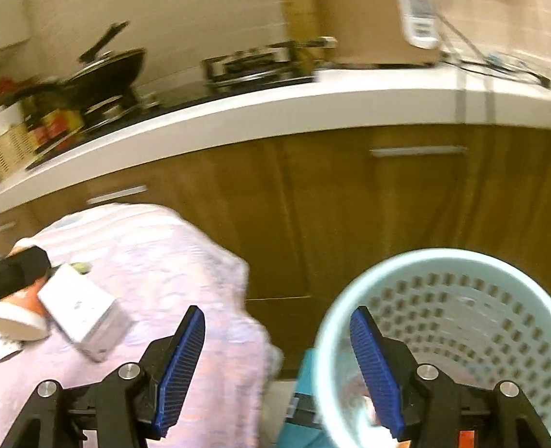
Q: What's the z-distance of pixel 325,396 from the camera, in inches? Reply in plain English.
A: Depth: 8.3 inches.
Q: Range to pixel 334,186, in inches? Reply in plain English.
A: Close to 17.3 inches.
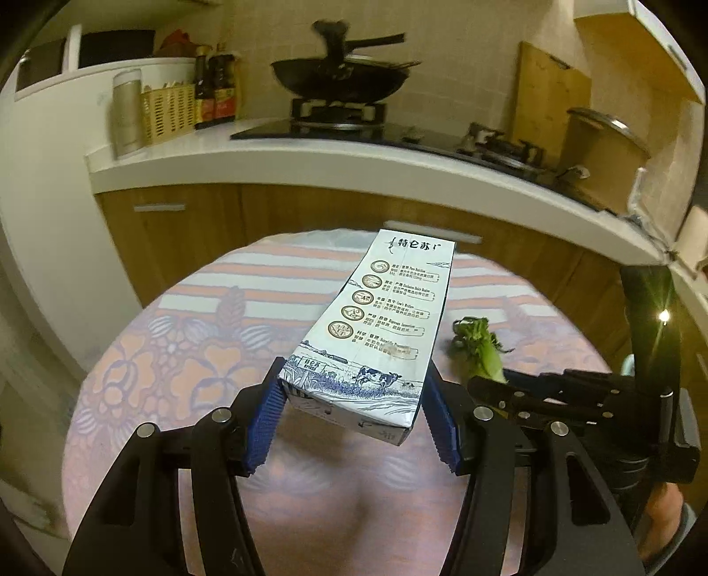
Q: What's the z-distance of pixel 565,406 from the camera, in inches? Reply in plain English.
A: Depth: 4.1 inches.
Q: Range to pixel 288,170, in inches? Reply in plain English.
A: Close to 13.1 inches.
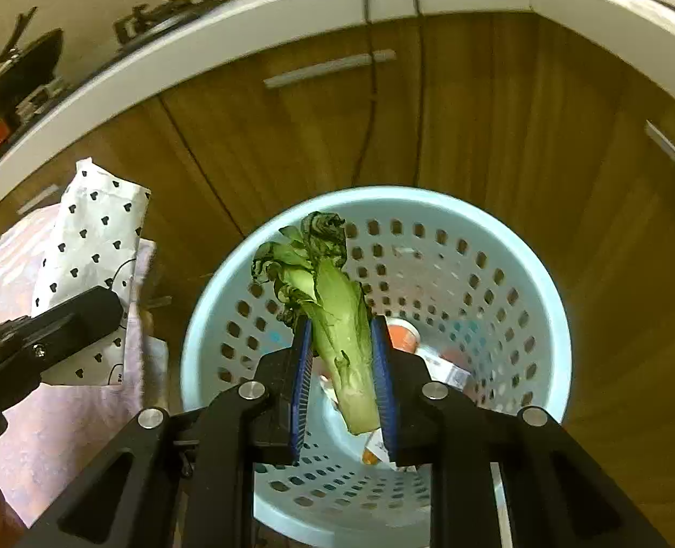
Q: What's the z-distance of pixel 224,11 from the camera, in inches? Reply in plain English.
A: Depth: 10.2 inches.
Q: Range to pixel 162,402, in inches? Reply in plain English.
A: Close to 9.8 inches.
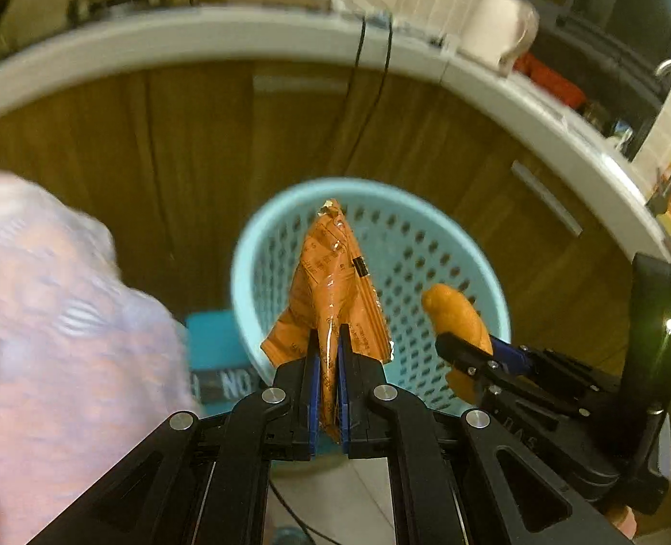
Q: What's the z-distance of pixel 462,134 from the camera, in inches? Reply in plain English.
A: Depth: 16.8 inches.
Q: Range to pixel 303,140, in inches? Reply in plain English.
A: Close to 16.3 inches.
